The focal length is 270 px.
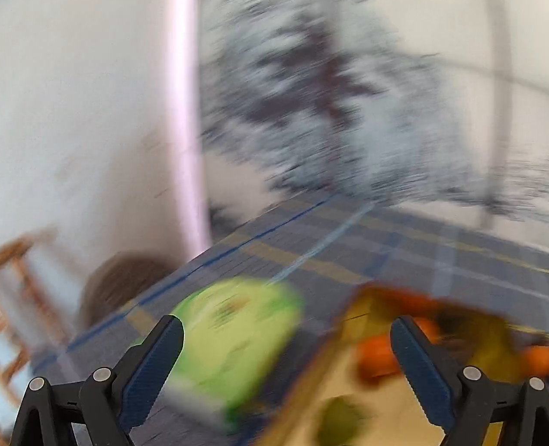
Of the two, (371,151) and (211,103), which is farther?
(211,103)

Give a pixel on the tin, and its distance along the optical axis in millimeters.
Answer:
(289,415), 143 millimeters

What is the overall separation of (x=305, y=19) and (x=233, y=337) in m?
0.81

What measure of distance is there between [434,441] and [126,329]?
32.4 centimetres

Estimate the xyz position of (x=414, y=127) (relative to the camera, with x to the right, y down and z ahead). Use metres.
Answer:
(0.372, -0.265, 0.616)

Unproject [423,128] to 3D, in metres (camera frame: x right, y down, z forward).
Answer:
(0.396, -0.262, 0.606)

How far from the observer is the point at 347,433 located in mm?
132

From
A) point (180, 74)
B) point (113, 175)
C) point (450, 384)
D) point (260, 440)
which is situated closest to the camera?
point (450, 384)

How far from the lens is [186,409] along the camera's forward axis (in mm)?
163

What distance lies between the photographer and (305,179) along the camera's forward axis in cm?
80.7

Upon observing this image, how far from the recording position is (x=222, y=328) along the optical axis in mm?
181

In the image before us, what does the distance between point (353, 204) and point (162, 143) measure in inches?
27.63

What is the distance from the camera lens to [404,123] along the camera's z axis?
2.050 ft

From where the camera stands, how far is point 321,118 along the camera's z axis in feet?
2.35

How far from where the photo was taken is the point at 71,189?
616 mm

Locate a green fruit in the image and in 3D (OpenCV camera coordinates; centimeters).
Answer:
[336, 425], at (4.0, 13.2, 13.5)

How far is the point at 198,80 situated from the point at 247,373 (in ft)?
3.05

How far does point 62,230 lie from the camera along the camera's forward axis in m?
0.60

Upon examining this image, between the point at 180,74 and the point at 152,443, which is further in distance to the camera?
the point at 180,74

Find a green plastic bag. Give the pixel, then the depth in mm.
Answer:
(232,338), 178 mm
